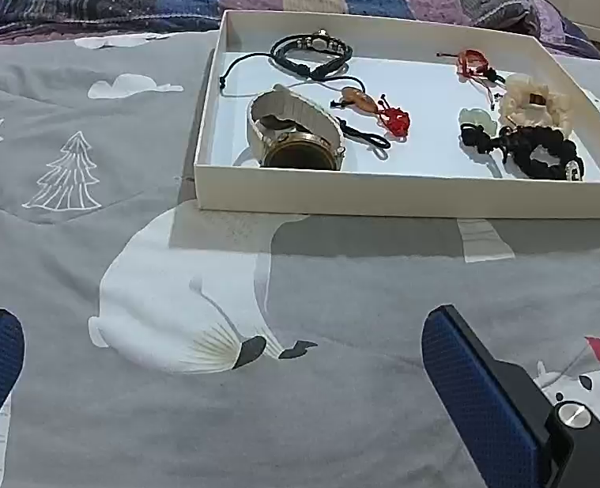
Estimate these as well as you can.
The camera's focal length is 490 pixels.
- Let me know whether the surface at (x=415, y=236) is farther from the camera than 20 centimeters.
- yes
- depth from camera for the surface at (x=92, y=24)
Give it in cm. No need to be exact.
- Estimated at 104 centimeters.
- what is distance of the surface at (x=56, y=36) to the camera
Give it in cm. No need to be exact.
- Estimated at 102 centimeters.
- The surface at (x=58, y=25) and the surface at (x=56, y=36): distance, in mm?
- About 39 millimeters apart.
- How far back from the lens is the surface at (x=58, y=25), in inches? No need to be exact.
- It's 41 inches away.
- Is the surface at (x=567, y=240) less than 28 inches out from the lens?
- yes
